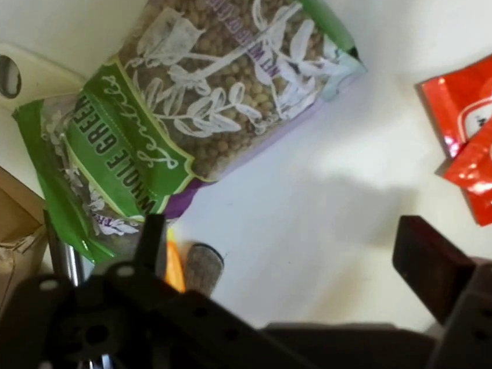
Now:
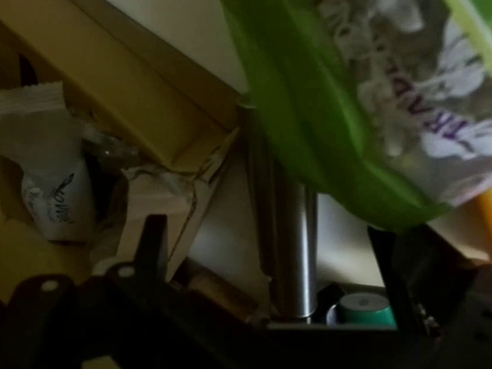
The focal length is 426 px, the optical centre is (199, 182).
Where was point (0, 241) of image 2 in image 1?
out of view
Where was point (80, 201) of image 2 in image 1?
out of view
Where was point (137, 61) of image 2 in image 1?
out of view
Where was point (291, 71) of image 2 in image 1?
[53, 190]
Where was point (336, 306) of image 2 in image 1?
hidden
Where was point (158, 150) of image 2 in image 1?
out of view
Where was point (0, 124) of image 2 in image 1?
out of view
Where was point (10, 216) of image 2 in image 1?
out of view
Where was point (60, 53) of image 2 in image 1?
out of view
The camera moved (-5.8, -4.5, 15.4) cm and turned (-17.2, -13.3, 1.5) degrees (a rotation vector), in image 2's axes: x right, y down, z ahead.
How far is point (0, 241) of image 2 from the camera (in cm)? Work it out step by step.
Match in image 1: out of view, so can't triangulate
Depth by eye ~ 32.9 cm
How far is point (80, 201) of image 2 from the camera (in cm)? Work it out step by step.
Match in image 1: out of view, so can't triangulate
Depth by eye ~ 26.3 cm
